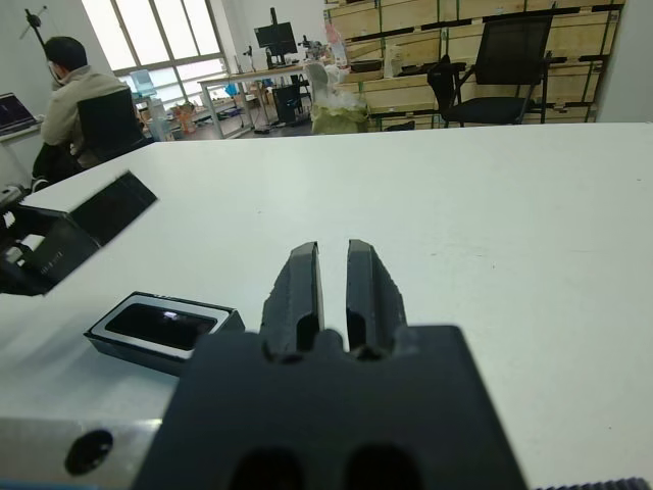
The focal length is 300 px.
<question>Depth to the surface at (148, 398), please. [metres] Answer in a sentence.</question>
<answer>Measured from the camera, the surface at (148, 398) is 0.19 meters away.</answer>
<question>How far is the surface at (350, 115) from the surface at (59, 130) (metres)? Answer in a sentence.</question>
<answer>Measured point to point, the surface at (350, 115) and the surface at (59, 130) are 1.88 meters apart.</answer>
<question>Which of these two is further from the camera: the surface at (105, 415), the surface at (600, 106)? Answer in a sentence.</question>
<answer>Of the surface at (105, 415) and the surface at (600, 106), the one with the larger depth is the surface at (600, 106).</answer>
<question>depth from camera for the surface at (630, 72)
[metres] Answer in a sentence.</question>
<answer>From the viewpoint of this photo, the surface at (630, 72) is 1.82 meters away.</answer>
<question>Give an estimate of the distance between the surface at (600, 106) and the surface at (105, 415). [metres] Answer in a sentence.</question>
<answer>The straight-line distance between the surface at (600, 106) and the surface at (105, 415) is 2.91 meters.</answer>
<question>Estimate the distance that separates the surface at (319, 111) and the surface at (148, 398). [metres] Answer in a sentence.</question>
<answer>The straight-line distance between the surface at (319, 111) and the surface at (148, 398) is 2.61 meters.</answer>
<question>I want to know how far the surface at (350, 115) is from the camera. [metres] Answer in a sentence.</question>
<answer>The surface at (350, 115) sits 2.41 meters from the camera.</answer>
